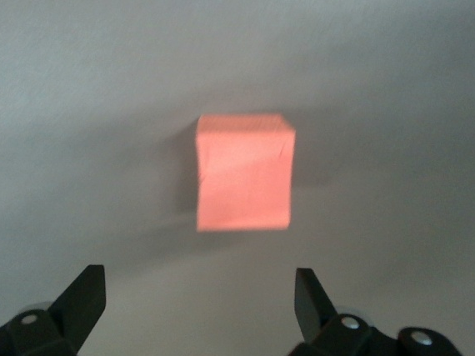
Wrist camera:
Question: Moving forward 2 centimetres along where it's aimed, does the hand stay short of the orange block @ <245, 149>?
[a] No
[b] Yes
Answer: [b]

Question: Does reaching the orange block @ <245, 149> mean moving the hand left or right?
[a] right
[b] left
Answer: [a]

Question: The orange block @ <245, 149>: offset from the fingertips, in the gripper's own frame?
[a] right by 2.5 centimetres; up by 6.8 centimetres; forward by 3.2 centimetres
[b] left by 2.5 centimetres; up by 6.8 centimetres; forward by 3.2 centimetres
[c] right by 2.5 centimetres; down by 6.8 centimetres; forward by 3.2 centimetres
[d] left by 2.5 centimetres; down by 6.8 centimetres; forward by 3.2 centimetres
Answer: [a]

